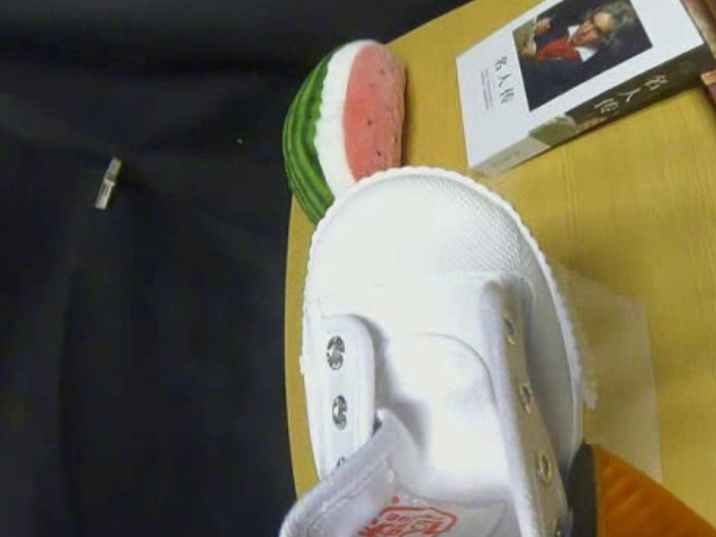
Question: If I'm looking through this camera, how far away is the spot at (151,8) in centimetres? Answer in JSON.
Answer: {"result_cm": 68.4}

Question: what is distance of the spot at (132,177) to the camera
Measure in centimetres. Answer in JSON.
Answer: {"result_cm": 99.5}

Question: how far away is the spot at (680,446) from the camera in this shot
Measure in centimetres. Answer in JSON.
Answer: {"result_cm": 32.1}

Question: What's the distance to the spot at (437,116) from the camera position in centimetres? Answer in JSON.
Answer: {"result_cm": 60.6}

Question: What's the distance between the spot at (567,0) and the spot at (437,116) in centimetres? Answer in JSON.
Answer: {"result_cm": 23.1}

Question: distance from camera to the spot at (567,0) in centimetres? Answer in JSON.
Answer: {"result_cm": 41.9}

Question: How far away from the viewer does the spot at (574,18) sit in centimetres? Answer in JSON.
Answer: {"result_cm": 40.9}

